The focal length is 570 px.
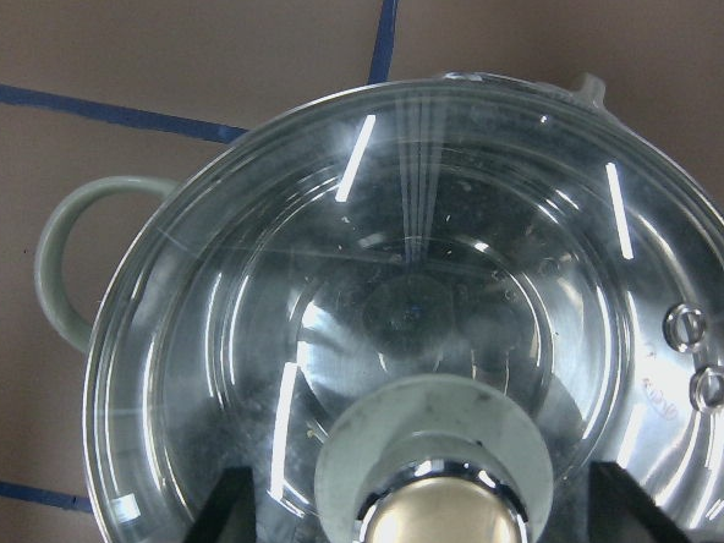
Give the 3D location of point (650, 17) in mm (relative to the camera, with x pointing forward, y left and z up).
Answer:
(296, -154, 136)

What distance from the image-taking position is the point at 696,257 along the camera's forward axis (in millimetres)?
185

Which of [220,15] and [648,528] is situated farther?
[220,15]

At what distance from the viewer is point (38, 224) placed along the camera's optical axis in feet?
1.088

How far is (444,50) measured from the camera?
30.5 centimetres

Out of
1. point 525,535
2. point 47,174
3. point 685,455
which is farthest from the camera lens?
point 47,174

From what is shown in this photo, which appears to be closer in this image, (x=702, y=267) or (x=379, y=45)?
(x=702, y=267)

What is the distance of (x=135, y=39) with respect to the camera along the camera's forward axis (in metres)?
0.313

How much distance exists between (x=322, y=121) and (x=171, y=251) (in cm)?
6.7

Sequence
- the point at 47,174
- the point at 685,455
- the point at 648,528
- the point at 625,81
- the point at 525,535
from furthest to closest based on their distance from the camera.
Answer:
the point at 47,174
the point at 625,81
the point at 685,455
the point at 525,535
the point at 648,528

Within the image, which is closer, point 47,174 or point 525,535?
point 525,535

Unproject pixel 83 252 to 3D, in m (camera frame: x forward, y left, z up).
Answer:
(0.333, 0.161, 0.011)

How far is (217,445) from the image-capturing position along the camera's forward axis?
22.4cm

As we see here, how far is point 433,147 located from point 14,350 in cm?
29.2

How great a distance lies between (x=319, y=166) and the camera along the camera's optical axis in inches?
7.66

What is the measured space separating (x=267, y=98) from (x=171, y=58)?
57 millimetres

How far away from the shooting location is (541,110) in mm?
176

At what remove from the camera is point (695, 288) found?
0.621 ft

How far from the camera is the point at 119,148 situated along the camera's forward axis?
12.70 inches

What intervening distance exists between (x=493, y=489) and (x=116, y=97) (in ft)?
0.952

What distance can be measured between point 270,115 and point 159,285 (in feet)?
0.497

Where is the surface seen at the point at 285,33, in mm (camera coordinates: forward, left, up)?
(308, 42, 130)

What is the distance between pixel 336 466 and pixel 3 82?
11.76 inches
